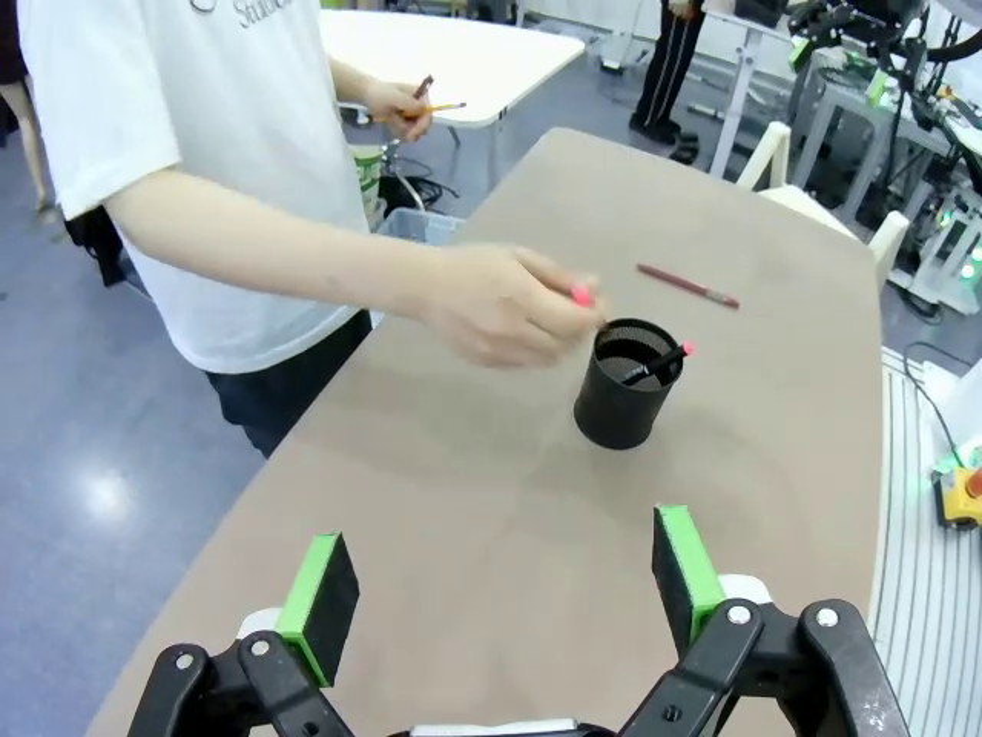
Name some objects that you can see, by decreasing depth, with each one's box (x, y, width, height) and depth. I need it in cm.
1. clear plastic bin: [377, 207, 85, 39]; 195.9 cm
2. white chair: [736, 121, 174, 168]; 114.5 cm
3. white table: [321, 11, 264, 176]; 108.1 cm
4. red pen: [637, 264, 104, 46]; 67.1 cm
5. black mesh pen holder: [574, 319, 109, 131]; 49.8 cm

